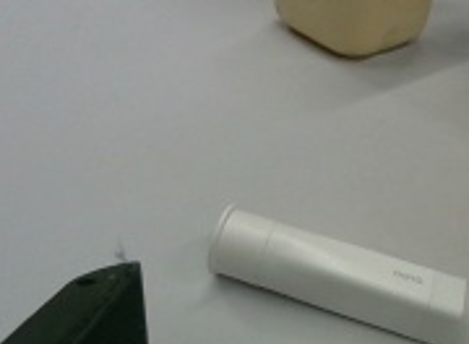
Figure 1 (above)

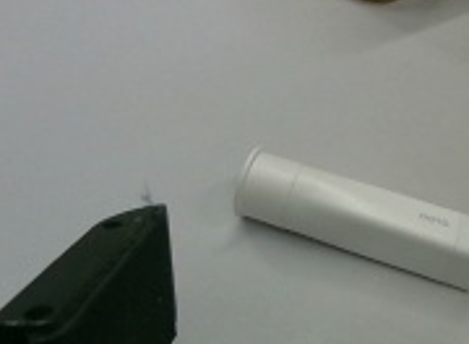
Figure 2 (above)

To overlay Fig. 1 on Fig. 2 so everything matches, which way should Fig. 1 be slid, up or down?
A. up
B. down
A
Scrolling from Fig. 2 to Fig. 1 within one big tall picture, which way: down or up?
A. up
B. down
A
